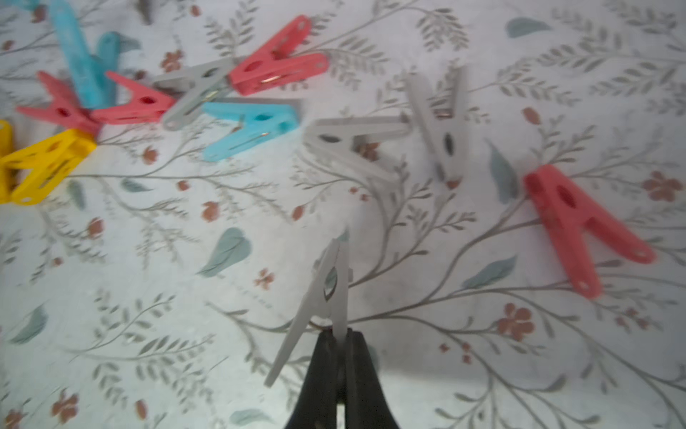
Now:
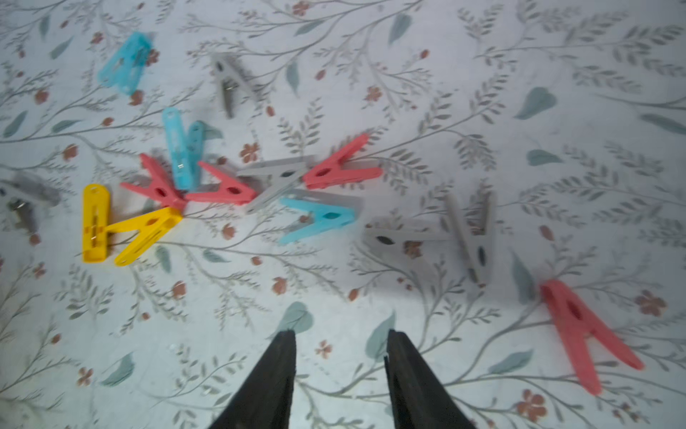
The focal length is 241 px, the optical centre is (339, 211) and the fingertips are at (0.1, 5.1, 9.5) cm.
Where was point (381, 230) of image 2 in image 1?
[325, 127]
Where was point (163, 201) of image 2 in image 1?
[66, 122]
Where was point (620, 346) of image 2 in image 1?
[626, 235]
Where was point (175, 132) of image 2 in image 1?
[69, 34]
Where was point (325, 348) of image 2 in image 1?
[266, 277]
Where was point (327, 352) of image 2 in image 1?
[268, 282]
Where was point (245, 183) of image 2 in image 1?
[162, 92]
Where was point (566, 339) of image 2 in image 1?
[557, 238]
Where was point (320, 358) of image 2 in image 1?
[260, 290]
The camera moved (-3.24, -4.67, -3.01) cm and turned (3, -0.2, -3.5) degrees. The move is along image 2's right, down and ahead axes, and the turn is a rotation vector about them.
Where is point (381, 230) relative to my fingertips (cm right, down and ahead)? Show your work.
Match in image 1: (325, 127)
Lens distortion: small
Corrected for the turn = (325, 127) rotated by (-3, 0.2, 3.5) degrees = (331, 140)
Shift in y = 140 - 230 = -90 px
Pixels from centre = 140 - 211 = -71 px
Depth = (focal length · move down - pixels from centre · move ahead) / shift = (241 · (-4.67) - (-71) · (-3.01)) / (-90) = (-1125.47 - 213.71) / (-90) = -1339.18 / (-90) = 14.9 cm
Right of the camera = (x - centre x) · depth / focal length = (381 - 339) · 14.9 / 241 = 2.6 cm
Down from the camera = (y - centre y) · depth / focal length = (230 - 211) · 14.9 / 241 = 1.2 cm
Offset = (right, down, depth) - fingertips = (2.6, 1.2, 14.9) - (0.1, 5.1, 9.5) = (2.5, -3.9, 5.4) cm
Between the fingers? no
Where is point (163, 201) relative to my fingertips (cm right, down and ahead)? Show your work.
Match in image 1: (66, 122)
Lens distortion: small
Corrected for the turn = (66, 122) rotated by (-3, 0.2, 3.5) degrees = (79, 120)
Shift in x = 79 - 163 = -84 px
Pixels from centre = 79 - 339 = -260 px
Depth = (focal length · move right - pixels from centre · move ahead) / shift = (241 · (-3.24) - (-260) · (-3.01)) / (-84) = (-780.84 - 782.6) / (-84) = -1563.44 / (-84) = 18.6 cm
Right of the camera = (x - centre x) · depth / focal length = (163 - 339) · 18.6 / 241 = -13.6 cm
Down from the camera = (y - centre y) · depth / focal length = (201 - 211) · 18.6 / 241 = -0.8 cm
Offset = (right, down, depth) - fingertips = (-13.6, -0.8, 18.6) - (0.1, 5.1, 9.5) = (-13.7, -5.9, 9.1) cm
Between the fingers? no
